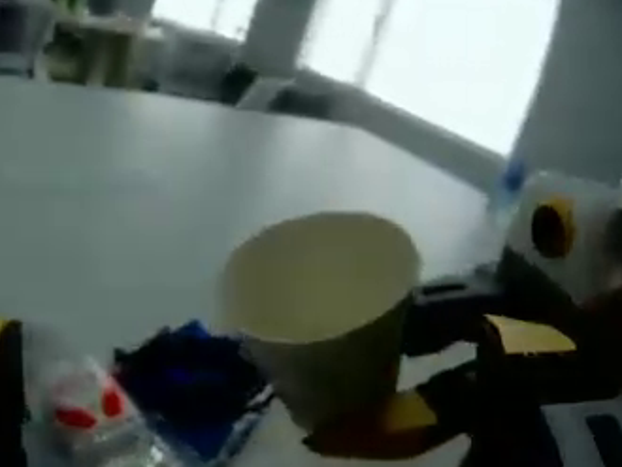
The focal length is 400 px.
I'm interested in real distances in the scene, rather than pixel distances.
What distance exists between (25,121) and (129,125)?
10.05 inches

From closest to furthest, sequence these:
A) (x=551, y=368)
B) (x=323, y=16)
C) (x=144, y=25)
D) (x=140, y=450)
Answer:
(x=551, y=368)
(x=140, y=450)
(x=323, y=16)
(x=144, y=25)

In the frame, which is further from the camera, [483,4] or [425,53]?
[425,53]

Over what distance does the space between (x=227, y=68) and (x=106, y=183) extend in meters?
2.208

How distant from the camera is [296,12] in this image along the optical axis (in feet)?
8.922

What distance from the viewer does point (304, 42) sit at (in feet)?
8.976

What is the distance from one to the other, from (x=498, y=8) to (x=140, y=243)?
2426 mm

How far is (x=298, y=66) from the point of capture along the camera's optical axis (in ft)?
9.249

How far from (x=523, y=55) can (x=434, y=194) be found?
1.334 meters

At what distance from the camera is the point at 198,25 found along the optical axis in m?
3.376

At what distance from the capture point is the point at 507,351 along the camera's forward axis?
0.307 ft

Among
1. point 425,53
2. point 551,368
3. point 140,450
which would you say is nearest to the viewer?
point 551,368

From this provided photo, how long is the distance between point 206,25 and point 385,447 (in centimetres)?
392.6

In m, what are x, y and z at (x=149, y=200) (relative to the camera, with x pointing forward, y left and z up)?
(0.551, 0.235, 0.044)

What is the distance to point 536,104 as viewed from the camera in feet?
6.404

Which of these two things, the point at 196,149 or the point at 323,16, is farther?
the point at 323,16

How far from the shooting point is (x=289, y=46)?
9.215ft

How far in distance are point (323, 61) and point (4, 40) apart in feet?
7.015

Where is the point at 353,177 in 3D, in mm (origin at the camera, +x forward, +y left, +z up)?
(1131, -122, 155)

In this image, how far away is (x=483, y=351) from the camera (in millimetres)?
107

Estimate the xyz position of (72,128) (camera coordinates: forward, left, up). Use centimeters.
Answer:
(65.4, 45.8, 18.9)

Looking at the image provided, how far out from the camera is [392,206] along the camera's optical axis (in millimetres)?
1020

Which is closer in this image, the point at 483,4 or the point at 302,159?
the point at 302,159
